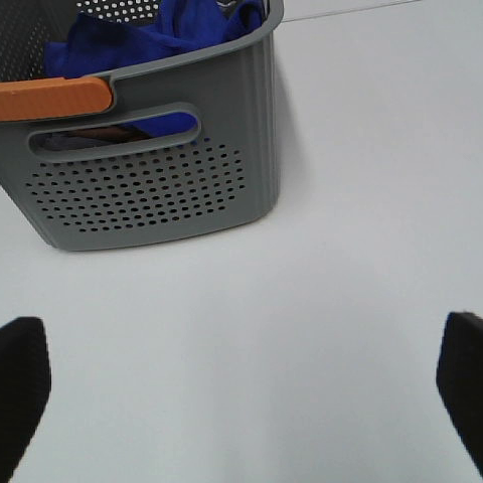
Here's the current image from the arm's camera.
Question: How far should the end effector advance along its axis to be level with the towel located at (144, 40) in cm? Number only.
Answer: 42.2

Question: How far is the orange handle located at (14, 98) from the fingertips, broken down into sideways, up-down and forward-back in cm? Number only. Count right and down and forward as positive.
Answer: (-13.9, -3.3, 21.9)

Question: what sideways move puts the gripper in line with the basket located at (154, 190) in cm? Number only. Count right as positive.
Answer: -6.8

Question: 43 cm forward along the gripper axis — would that still leave it short of the basket located at (154, 190)?
Answer: no

Question: Where do I need to move, side to side and up and down, to be pointing at the towel located at (144, 40) in cm? Number only. Count right and down as positive.
Answer: (-9.2, -6.3)

